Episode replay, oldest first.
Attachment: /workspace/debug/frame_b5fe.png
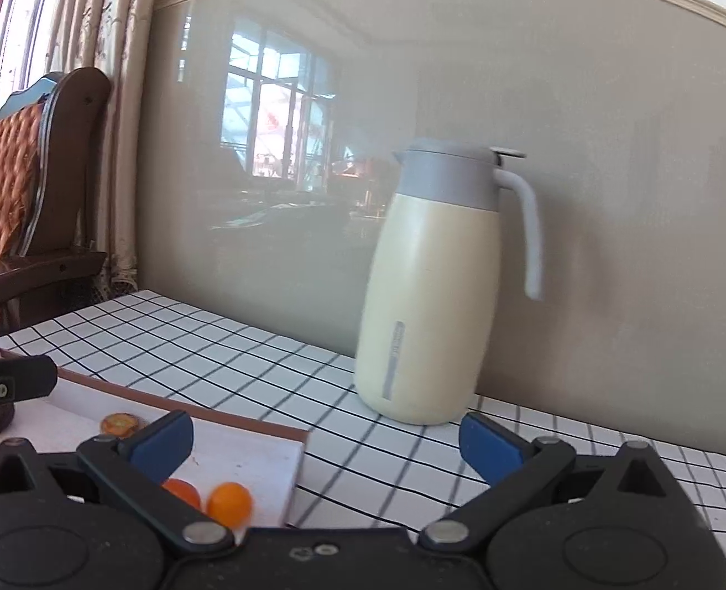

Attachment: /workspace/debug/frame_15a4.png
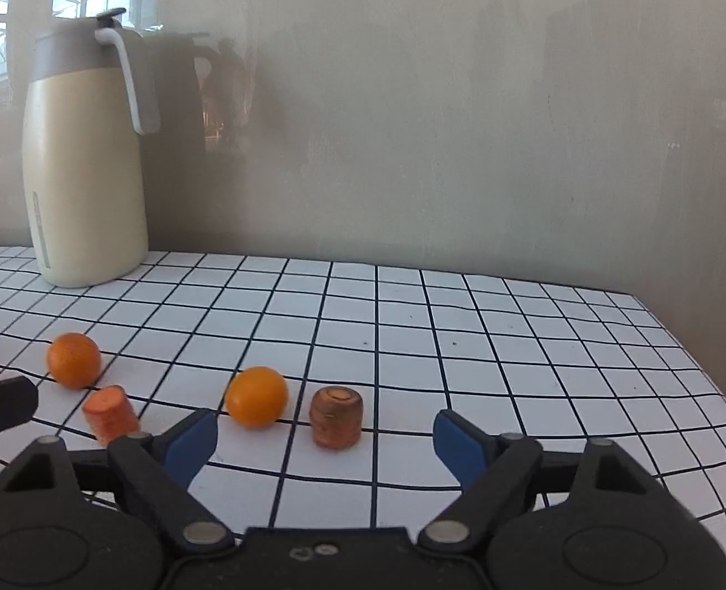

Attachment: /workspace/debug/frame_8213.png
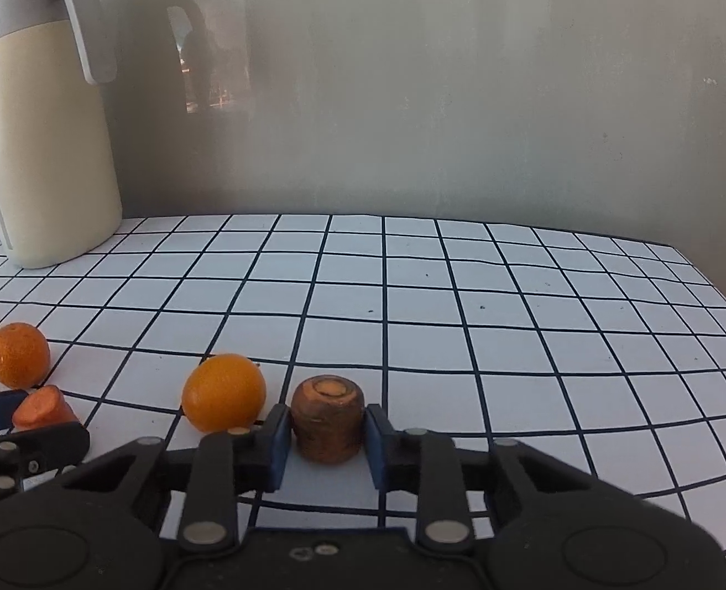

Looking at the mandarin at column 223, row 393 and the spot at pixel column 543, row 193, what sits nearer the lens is the mandarin at column 223, row 393.
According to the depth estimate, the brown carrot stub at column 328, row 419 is 12.9 centimetres from the camera.
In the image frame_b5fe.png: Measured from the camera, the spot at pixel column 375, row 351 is 39.6 centimetres away.
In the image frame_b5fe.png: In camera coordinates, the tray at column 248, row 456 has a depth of 29.3 centimetres.
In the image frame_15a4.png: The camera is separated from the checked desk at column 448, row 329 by 33.7 centimetres.
